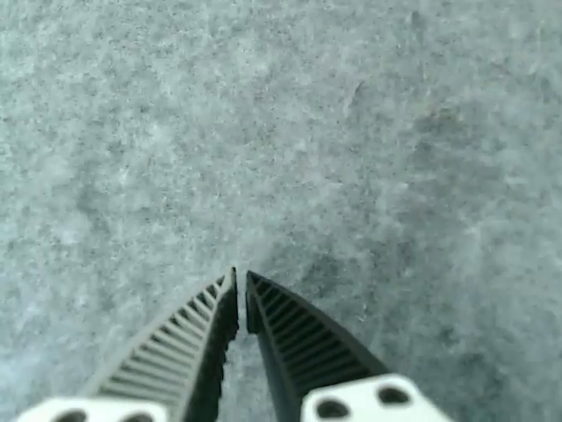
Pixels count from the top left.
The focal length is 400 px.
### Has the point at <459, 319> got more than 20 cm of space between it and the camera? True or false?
False

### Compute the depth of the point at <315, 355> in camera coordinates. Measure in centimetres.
8.7 cm

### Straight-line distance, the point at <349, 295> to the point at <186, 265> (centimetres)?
6.0 cm

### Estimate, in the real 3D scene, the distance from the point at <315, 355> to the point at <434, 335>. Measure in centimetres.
6.5 cm

